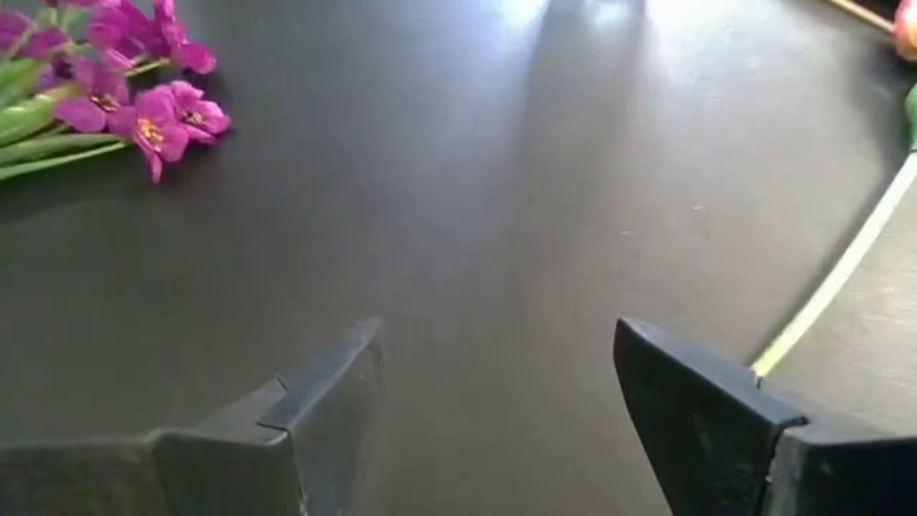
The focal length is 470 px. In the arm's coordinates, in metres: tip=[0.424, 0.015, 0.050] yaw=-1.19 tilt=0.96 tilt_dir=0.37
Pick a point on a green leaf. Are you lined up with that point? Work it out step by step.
Green leaf: pixel (43, 145)
Where the gripper would land if lowered vertically: (496, 408)
Offset right in the image: about -0.189 m
Offset up in the image: about 0.103 m
Image right, in the arm's axes = (cos(yaw), sin(yaw)) = (cos(-1.19), sin(-1.19)) = (0.372, -0.928)
Image up, in the arm's axes = (-sin(yaw), cos(yaw)) = (0.928, 0.372)
Move = offset right * image right + offset up * image up = -0.189 * (0.372, -0.928) + 0.103 * (0.928, 0.372) = (0.025, 0.214) m
Target = tip + move = (0.424, 0.015) + (0.025, 0.214) = (0.449, 0.229) m
Length of the move = sqrt(0.025^2 + 0.214^2) = 0.215 m
Lined up (within 0.02 m)? 0.215 >= 0.02, so no
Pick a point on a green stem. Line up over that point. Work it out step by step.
Green stem: pixel (15, 171)
Where the gripper would land if lowered vertically: (496, 408)
Offset right in the image: about -0.200 m
Offset up in the image: about 0.093 m
Image right, in the arm's axes = (cos(yaw), sin(yaw)) = (cos(-1.19), sin(-1.19)) = (0.372, -0.928)
Image up, in the arm's axes = (-sin(yaw), cos(yaw)) = (0.928, 0.372)
Move = offset right * image right + offset up * image up = -0.200 * (0.372, -0.928) + 0.093 * (0.928, 0.372) = (0.012, 0.220) m
Target = tip + move = (0.424, 0.015) + (0.012, 0.220) = (0.436, 0.235) m
Length of the move = sqrt(0.012^2 + 0.220^2) = 0.220 m
Lined up before the move (within 0.02 m)? 0.220 >= 0.02, so no
